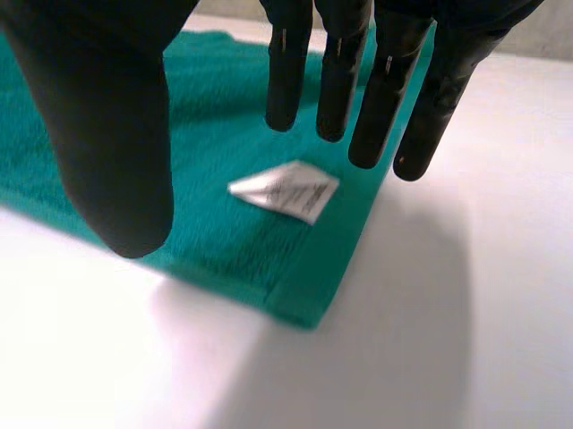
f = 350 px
Report the depth value at point <501, 84>. Roughly is fine.
=> approximately 472 millimeters
farther from camera: point <269, 27> than point <558, 53>? (Y/N)
=> Y
Tell me how far into the scene point <556, 76> sits, measured from the camera. Roughly is fine.
=> approximately 494 millimeters
When you look at this photo, can you tell me which of the two, point <507, 78> or point <206, 20>, is positioned farther away from the camera that took it?
=> point <206, 20>
Report the point-to-point distance between point <556, 76> and point <501, 84>. Roughly is fine.
=> approximately 95 millimeters
Determine whether point <534, 84> is located at a distance greater than 200 millimeters from the camera. (Y/N)
=> Y
